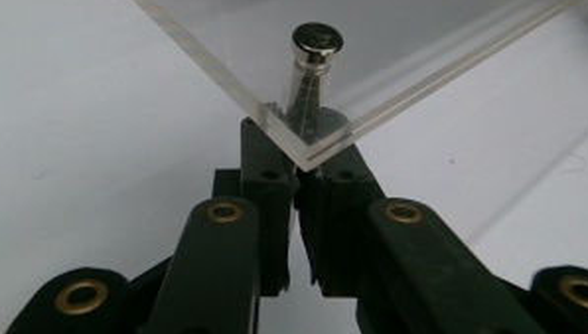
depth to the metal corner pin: 0.087m
